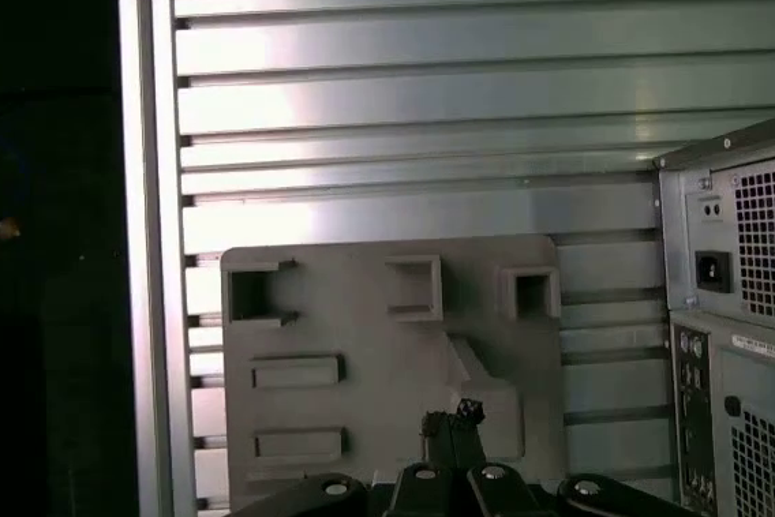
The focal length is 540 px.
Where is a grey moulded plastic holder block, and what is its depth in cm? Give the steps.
Location: (415, 274)
Endpoints: (413, 255), (415, 320)
Size in pixels = sqrt((415 - 413)^2 + (320 - 255)^2) = 65 px
Actual size: about 4.2 cm
Distance from the camera = focal length * actual size / size in pixels = 540 * 4.2 / 65 = 34.9 cm
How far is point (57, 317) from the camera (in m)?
1.16
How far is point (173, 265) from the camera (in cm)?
36.5
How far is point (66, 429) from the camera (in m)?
1.15
